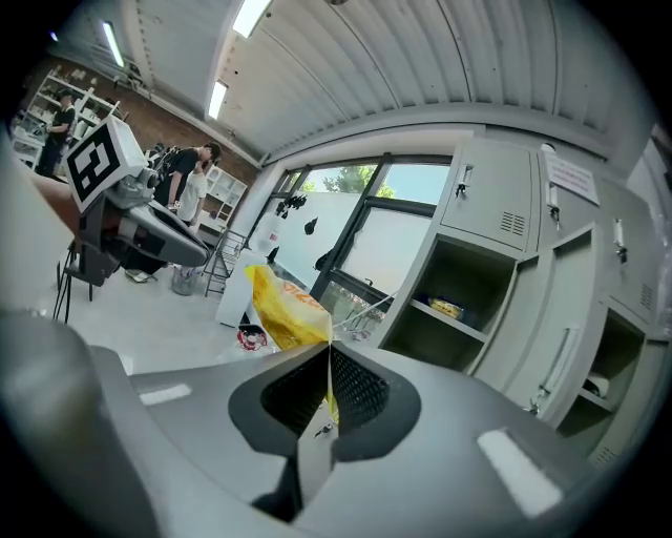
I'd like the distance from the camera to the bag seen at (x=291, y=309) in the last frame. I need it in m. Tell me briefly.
Approximately 0.12 m.
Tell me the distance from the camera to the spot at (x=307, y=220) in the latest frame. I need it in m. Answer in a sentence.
That's 2.16 m.
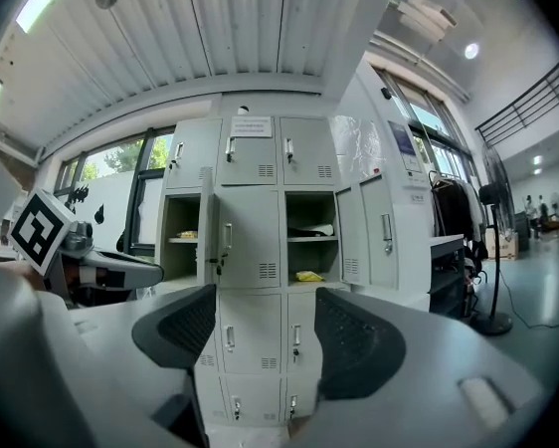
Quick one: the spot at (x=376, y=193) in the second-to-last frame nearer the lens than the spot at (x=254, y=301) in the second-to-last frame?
No.
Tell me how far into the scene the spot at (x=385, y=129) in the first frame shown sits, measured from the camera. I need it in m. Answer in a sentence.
That's 1.32 m.
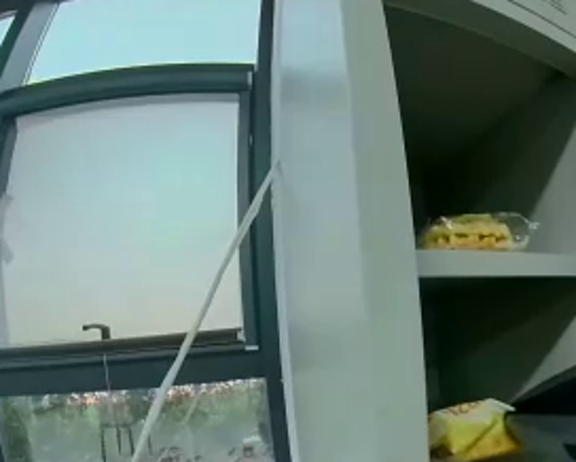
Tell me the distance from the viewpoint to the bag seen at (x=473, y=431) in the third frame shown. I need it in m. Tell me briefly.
0.18 m or so.
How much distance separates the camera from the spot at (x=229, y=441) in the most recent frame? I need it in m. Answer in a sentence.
I'd estimate 0.77 m.
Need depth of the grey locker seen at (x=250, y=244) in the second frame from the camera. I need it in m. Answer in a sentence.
The depth is 0.61 m.
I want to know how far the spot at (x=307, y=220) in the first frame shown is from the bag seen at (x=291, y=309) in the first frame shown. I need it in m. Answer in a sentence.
That's roughly 2.16 m.
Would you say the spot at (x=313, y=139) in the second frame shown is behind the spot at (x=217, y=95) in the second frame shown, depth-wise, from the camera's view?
No.
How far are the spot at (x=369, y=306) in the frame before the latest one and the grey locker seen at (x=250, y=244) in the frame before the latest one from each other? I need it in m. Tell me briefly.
Just about 0.58 m.
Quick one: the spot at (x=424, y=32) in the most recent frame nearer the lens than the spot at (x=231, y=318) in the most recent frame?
Yes.
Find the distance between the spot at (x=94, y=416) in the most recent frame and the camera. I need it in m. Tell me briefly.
Looks like 0.73 m.
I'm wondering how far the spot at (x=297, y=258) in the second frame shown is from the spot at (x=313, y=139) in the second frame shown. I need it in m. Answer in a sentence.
I get 0.75 m.
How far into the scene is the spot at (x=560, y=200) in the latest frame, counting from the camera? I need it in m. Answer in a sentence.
The camera is 0.29 m from the spot at (x=560, y=200) in the latest frame.
